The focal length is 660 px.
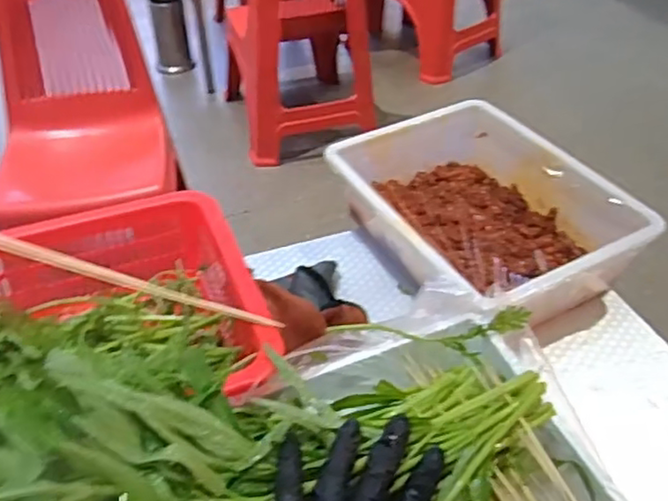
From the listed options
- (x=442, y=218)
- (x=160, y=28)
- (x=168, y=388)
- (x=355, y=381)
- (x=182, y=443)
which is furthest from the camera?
(x=160, y=28)

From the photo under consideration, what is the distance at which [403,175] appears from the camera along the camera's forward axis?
895 mm

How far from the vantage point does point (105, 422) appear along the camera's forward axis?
1.361 ft

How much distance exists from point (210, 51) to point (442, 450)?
7.748 feet

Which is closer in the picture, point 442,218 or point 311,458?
point 311,458

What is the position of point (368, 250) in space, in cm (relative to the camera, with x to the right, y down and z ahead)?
(4.2, -0.1, 81.6)

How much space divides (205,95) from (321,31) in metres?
0.526

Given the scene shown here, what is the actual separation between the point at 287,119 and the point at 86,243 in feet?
4.818

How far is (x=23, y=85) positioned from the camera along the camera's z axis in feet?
4.910

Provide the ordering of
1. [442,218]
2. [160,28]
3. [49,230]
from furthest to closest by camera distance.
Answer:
[160,28] → [442,218] → [49,230]

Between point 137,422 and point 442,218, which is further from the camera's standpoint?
point 442,218

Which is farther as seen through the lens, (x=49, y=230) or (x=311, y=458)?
(x=49, y=230)

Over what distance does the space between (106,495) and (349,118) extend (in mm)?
1901

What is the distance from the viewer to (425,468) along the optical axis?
0.438m

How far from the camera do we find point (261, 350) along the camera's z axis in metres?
0.553

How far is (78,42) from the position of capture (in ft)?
4.920

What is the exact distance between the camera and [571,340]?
2.313ft

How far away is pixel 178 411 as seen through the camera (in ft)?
1.435

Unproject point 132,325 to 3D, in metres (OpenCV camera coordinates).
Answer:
(-0.206, 0.077, 0.681)

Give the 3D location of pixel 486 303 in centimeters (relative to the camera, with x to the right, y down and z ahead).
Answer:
(13.9, 4.8, 60.6)

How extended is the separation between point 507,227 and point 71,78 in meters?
1.147

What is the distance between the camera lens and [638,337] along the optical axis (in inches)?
28.02

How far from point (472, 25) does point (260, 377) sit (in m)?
2.508
